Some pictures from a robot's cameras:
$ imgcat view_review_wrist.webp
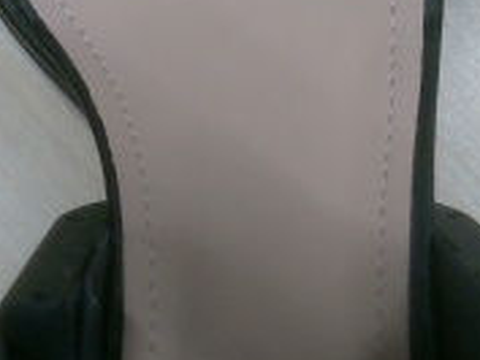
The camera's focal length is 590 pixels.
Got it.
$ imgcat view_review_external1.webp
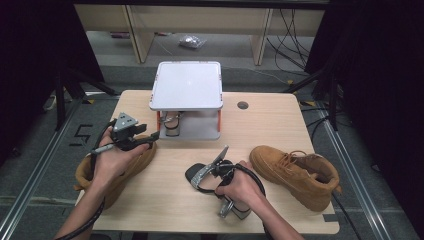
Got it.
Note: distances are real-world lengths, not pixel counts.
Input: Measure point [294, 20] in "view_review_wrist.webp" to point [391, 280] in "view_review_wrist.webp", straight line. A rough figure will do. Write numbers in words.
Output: four centimetres
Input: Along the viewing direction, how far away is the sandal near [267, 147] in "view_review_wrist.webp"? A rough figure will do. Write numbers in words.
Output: eight centimetres
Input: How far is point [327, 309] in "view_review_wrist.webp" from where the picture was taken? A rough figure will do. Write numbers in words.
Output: eight centimetres
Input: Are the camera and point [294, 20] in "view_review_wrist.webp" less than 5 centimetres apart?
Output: no
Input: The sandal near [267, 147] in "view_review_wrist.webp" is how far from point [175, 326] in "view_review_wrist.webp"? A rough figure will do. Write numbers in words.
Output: three centimetres
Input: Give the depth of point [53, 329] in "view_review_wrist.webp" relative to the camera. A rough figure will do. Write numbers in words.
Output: seven centimetres
